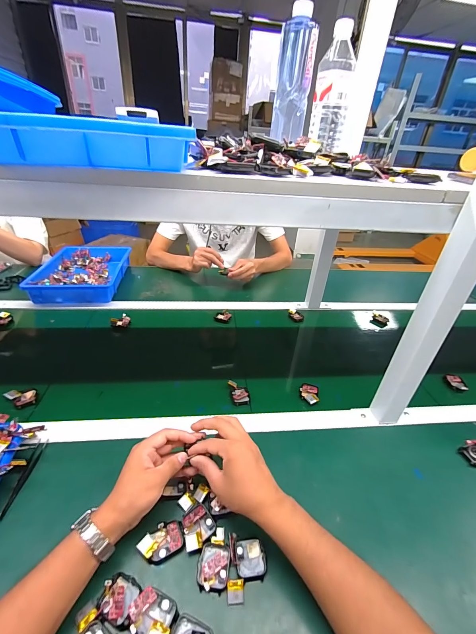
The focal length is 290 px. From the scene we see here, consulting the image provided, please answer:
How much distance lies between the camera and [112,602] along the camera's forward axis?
0.315 m

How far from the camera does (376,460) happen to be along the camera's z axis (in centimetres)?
48.8

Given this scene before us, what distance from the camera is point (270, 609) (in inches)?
12.92

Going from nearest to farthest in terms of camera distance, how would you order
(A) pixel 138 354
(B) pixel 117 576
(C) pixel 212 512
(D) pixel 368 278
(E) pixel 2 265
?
(B) pixel 117 576 < (C) pixel 212 512 < (A) pixel 138 354 < (E) pixel 2 265 < (D) pixel 368 278

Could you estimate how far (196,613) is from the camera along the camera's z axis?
1.047ft

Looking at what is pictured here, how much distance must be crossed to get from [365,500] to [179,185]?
51.4cm

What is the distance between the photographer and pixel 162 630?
299 millimetres

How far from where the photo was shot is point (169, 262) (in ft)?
3.470

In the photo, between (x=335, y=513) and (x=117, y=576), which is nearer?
(x=117, y=576)

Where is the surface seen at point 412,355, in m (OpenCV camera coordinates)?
(0.287, 0.064, 0.468)

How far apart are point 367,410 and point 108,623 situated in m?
0.499

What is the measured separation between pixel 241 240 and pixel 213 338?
44.7 cm

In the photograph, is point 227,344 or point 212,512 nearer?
point 212,512

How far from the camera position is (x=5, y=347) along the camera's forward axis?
45.56 inches

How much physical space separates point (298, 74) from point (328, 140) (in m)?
0.126

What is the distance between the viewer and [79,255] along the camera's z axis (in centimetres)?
105.2

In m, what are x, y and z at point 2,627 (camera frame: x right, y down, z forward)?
(-0.216, 0.284, 0.261)

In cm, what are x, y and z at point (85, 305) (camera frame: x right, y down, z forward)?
(-44.2, -3.4, 82.5)

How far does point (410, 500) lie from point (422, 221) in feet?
1.357

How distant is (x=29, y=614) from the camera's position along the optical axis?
10.60 inches

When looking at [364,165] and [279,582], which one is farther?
[364,165]

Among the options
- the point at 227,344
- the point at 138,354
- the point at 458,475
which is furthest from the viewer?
the point at 227,344

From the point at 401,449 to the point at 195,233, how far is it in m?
0.975
